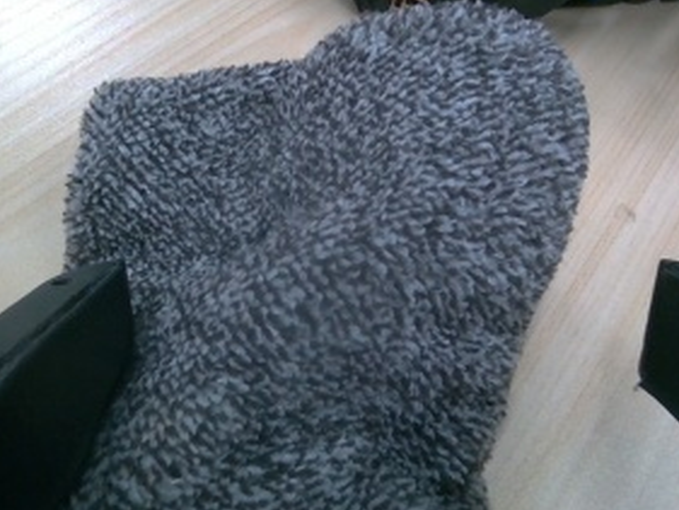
Checking: how far is the point at (286,30) from my camera right now?
[A] 6 in [B] 9 in [C] 4 in
[A] 6 in
Does the point at (97,298) lie beyond 1 in of the camera?
[A] No [B] Yes
[B] Yes
Hey, which is nearer the camera, the point at (639,83) or the point at (199,404)?
[A] the point at (639,83) [B] the point at (199,404)
[B] the point at (199,404)
From the viewpoint of this shot, is the point at (416,177) under 6 in away?
[A] Yes [B] No
[A] Yes
what depth is the point at (414,76) at
[A] 15 in [B] 9 in [C] 5 in [D] 3 in
[D] 3 in
What's the depth of the point at (259,235) in this frame?
[A] 1 in [B] 3 in
[B] 3 in
